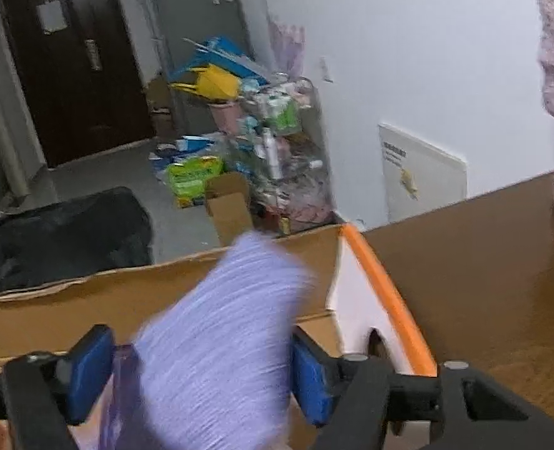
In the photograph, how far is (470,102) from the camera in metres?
0.869

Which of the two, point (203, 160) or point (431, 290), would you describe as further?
point (203, 160)

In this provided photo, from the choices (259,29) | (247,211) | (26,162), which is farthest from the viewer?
(26,162)

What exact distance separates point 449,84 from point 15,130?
3.673 metres

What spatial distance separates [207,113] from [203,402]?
2653 millimetres

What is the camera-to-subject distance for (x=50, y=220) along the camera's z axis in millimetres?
1000

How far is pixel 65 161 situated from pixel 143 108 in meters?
0.930

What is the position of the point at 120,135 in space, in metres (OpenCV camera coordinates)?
(-1.499, -0.873, 4.270)

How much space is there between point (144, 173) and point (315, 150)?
1.833 meters

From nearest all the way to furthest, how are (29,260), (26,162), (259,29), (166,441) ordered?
(166,441)
(29,260)
(259,29)
(26,162)

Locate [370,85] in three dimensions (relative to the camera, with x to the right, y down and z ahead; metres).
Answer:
(0.283, -0.404, 1.305)

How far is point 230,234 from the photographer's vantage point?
1951 mm

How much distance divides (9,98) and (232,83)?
2428 millimetres

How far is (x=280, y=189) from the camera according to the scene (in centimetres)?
192.3

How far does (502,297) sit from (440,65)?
76.3 cm

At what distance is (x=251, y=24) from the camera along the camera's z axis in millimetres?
2416

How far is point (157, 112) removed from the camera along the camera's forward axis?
13.185 ft

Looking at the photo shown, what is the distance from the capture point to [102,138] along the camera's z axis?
4221 millimetres

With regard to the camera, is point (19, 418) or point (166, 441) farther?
point (166, 441)

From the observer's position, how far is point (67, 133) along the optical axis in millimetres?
4092

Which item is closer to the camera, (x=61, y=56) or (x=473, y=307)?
(x=473, y=307)

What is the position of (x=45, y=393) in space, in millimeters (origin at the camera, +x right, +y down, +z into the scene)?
(-42, 32, 75)

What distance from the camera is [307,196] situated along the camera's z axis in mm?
1948
